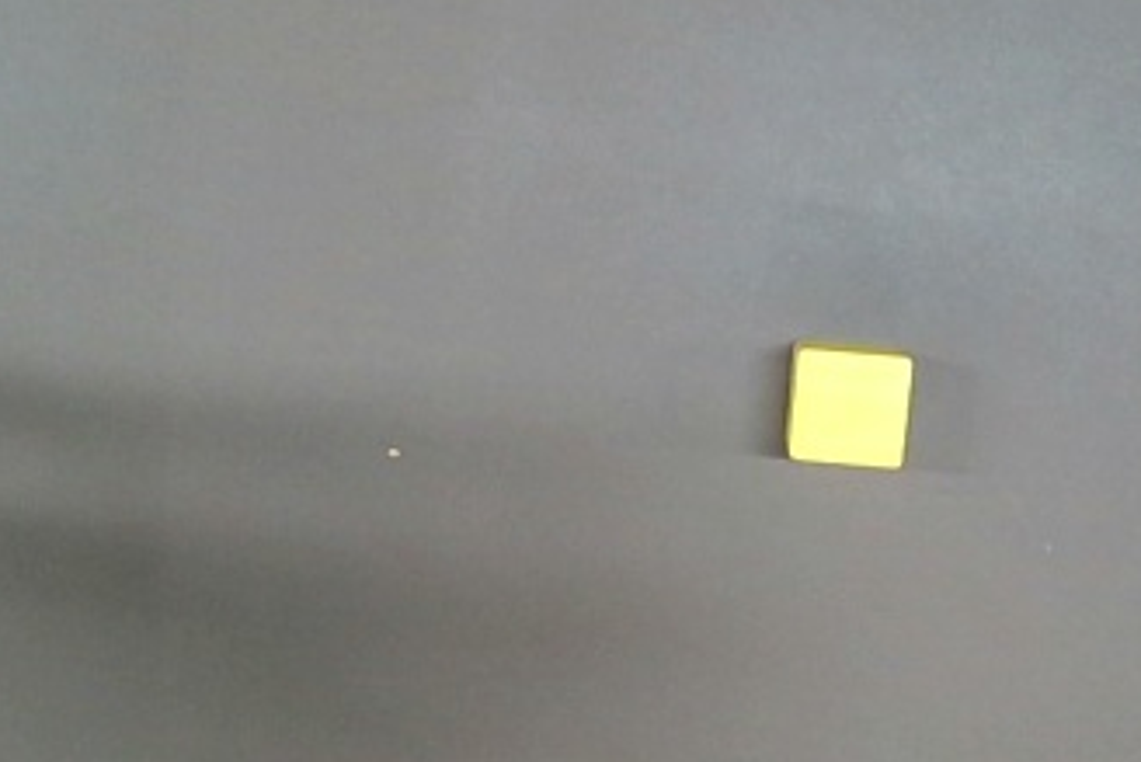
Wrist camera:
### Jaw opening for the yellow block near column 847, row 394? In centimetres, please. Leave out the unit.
5.1

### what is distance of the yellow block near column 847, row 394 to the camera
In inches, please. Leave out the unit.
23.0

